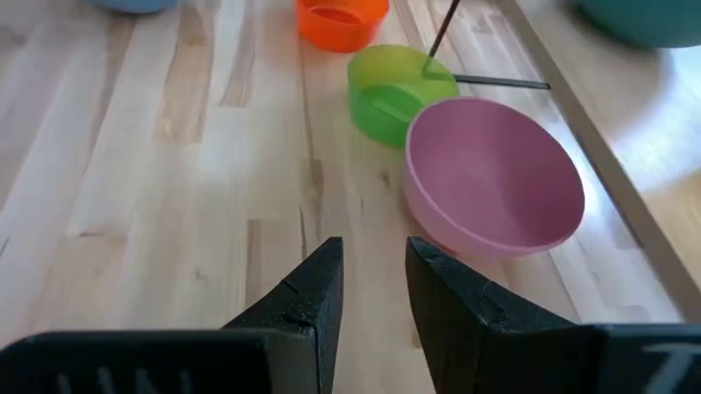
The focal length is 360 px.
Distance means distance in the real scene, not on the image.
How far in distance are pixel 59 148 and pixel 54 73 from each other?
9.5 cm

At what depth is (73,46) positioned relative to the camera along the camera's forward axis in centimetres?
35.8

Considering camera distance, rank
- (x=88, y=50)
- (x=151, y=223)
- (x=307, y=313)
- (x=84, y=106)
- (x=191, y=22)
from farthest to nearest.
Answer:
(x=191, y=22), (x=88, y=50), (x=84, y=106), (x=151, y=223), (x=307, y=313)

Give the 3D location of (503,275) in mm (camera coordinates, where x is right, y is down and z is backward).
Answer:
(136, 67, -309)

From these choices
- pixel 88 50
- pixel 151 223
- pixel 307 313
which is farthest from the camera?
pixel 88 50

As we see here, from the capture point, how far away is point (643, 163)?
0.19m

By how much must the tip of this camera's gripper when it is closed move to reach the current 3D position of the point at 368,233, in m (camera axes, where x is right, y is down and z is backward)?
(0.008, 0.012, -0.198)

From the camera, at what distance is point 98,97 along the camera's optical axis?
1.079 ft

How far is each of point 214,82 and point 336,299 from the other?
0.35 meters

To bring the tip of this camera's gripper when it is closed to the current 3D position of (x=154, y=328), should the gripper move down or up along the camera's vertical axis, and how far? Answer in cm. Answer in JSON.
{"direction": "down", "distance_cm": 6.9}

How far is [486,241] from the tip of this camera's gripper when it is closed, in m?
0.16

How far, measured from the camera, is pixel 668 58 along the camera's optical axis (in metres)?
0.27

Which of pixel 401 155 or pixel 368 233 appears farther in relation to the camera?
pixel 401 155

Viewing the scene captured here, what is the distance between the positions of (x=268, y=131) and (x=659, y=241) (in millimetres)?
300

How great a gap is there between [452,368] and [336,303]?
2.9 cm

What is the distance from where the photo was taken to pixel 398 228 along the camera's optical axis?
316 mm

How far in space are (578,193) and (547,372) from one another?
10.96 inches

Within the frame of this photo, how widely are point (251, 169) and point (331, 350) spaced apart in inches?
10.32

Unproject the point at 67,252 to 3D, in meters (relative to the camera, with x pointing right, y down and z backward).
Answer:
(-0.199, 0.039, -0.252)

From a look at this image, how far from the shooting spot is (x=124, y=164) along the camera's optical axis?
298mm

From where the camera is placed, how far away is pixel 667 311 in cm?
31.8

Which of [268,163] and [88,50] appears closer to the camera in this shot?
[268,163]

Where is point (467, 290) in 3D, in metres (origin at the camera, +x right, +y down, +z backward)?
(0.024, 0.019, -0.072)

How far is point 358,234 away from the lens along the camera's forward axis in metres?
0.30

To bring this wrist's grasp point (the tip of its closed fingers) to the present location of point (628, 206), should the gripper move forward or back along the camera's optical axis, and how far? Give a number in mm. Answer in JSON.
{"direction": "forward", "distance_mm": 79}

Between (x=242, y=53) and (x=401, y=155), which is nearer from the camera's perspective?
(x=401, y=155)

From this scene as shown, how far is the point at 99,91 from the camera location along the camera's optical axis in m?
0.33
